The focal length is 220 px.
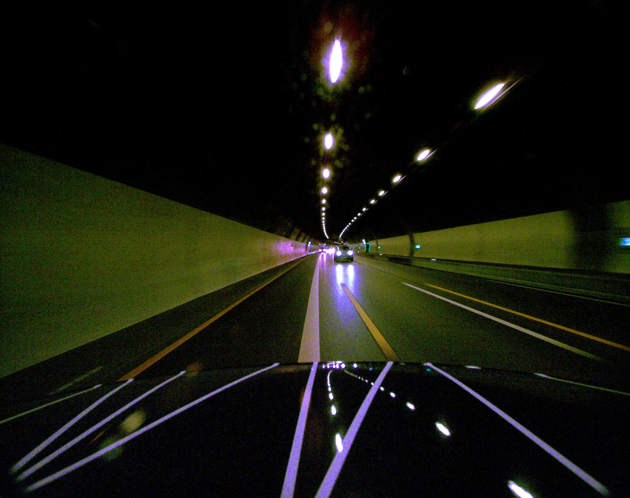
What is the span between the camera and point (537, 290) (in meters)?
7.28

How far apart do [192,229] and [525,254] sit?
1787cm

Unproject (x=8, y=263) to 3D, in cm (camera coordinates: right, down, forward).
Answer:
(-426, 17, 306)

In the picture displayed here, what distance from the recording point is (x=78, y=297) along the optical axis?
3904 mm

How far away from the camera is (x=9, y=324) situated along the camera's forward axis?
119 inches

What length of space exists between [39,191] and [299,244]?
129ft

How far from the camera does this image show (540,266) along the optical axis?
1232 centimetres

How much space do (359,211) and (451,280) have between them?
29.8 meters

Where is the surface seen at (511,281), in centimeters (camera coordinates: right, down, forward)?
(726, 111, 824)

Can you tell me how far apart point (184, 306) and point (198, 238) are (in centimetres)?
248

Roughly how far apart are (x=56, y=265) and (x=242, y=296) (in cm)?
483

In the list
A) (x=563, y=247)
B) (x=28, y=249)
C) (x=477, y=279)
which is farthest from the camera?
(x=563, y=247)

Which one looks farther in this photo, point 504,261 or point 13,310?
point 504,261

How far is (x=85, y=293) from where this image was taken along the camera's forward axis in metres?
4.04

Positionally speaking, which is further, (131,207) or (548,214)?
(548,214)

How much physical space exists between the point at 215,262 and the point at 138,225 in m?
4.04

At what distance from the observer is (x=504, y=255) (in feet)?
48.9

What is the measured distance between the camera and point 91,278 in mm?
4178

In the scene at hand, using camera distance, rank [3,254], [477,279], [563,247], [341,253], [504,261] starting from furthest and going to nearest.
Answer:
[341,253]
[504,261]
[563,247]
[477,279]
[3,254]

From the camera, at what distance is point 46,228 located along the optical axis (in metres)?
3.47

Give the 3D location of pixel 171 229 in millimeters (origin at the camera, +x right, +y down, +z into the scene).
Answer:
(-4167, -620, 6372)

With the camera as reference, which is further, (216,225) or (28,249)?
(216,225)

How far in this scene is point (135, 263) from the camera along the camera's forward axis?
519 cm
